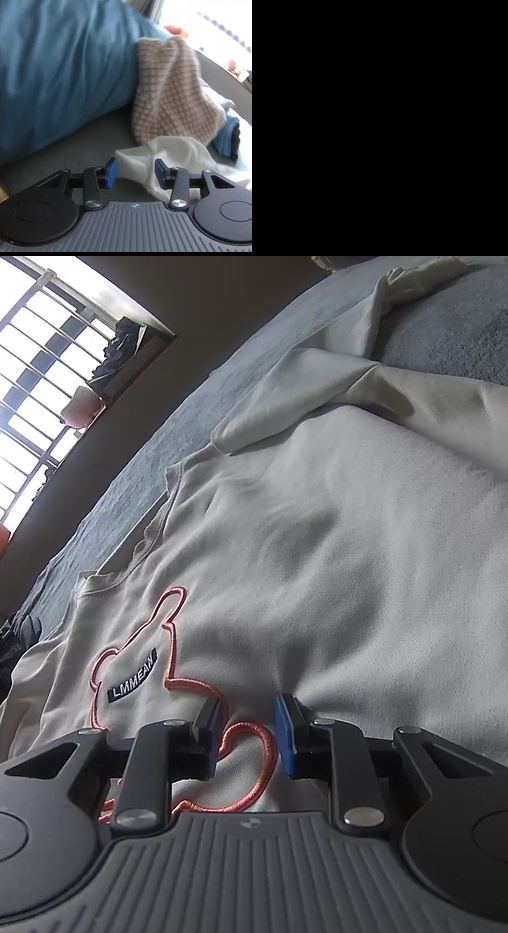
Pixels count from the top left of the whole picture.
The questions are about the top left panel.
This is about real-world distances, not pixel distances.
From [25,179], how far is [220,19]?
232.5cm

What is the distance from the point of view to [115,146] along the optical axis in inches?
9.40

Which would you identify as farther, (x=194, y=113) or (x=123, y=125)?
(x=123, y=125)

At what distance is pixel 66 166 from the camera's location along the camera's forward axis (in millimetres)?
186

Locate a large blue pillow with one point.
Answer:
(48, 68)

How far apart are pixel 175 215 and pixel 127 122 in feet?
0.781

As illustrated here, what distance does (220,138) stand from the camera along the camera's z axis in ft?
1.036

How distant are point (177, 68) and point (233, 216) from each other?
0.215 meters

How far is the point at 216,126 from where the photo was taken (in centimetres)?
25.1

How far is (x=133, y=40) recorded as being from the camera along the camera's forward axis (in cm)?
19.0

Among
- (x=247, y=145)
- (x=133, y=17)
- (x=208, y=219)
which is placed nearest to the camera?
(x=208, y=219)

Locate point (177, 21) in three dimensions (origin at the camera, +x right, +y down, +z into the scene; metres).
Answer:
(0.566, -1.216, 1.280)

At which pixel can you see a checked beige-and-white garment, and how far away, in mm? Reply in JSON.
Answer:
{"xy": [169, 97], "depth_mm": 220}

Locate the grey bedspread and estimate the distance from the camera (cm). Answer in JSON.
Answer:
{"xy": [89, 139], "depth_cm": 23.1}

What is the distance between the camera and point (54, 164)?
7.16 inches

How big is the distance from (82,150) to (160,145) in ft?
0.379

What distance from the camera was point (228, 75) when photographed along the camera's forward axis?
1.086m

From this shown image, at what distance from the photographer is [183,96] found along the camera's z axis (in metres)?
0.227

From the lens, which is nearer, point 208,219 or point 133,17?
point 208,219

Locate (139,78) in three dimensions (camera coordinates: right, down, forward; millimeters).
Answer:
(19, -69, 202)
